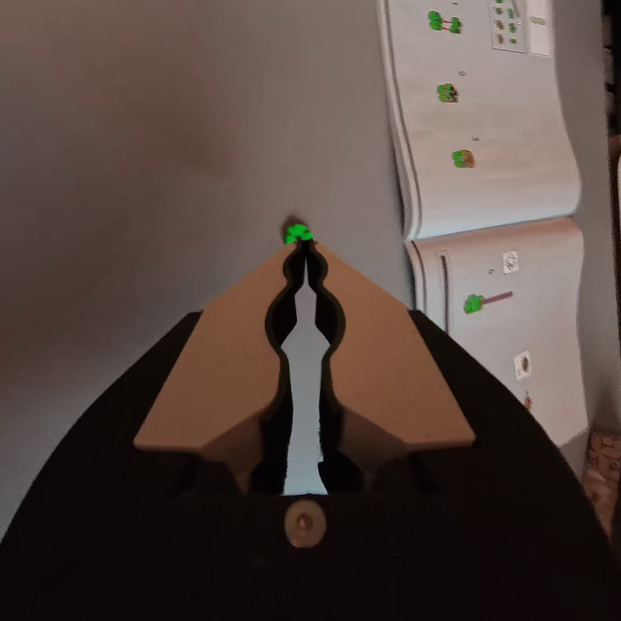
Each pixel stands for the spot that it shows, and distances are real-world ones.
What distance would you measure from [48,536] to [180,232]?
13.8 centimetres

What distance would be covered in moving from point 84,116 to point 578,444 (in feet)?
1.417

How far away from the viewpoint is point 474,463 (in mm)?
64

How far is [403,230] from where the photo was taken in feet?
0.747

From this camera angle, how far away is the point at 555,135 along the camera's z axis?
0.898ft

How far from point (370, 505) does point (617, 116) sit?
442mm

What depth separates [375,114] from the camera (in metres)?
0.210

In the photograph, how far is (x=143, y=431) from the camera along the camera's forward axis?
0.227ft

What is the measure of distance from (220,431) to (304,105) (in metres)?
0.184

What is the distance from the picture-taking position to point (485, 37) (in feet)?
0.790

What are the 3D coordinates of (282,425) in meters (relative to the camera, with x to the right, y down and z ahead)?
(-0.014, 0.055, 0.183)

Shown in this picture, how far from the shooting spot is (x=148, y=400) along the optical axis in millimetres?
75

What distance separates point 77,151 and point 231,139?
0.069m

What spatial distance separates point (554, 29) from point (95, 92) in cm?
34.9

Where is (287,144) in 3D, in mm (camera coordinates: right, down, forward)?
(-13, -93, 189)

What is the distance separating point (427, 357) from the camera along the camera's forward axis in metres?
0.084

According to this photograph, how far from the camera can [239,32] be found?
171 mm

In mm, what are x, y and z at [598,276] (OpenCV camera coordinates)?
(263, -33, 324)
